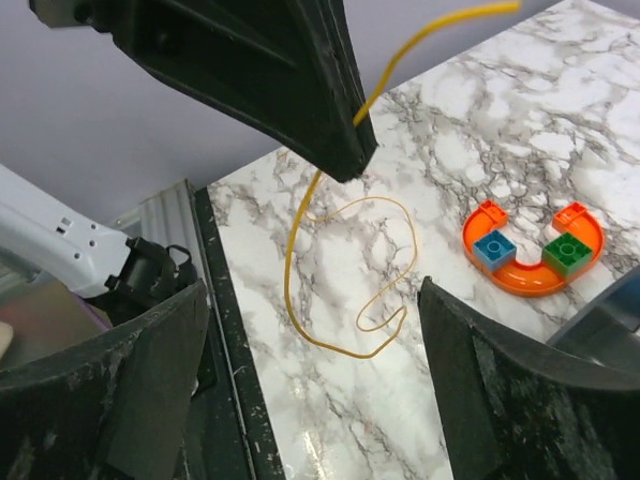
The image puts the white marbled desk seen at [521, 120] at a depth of 0.570 metres.
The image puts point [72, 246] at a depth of 0.392 metres.
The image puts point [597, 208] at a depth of 0.456 metres.
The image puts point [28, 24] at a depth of 0.521 metres.
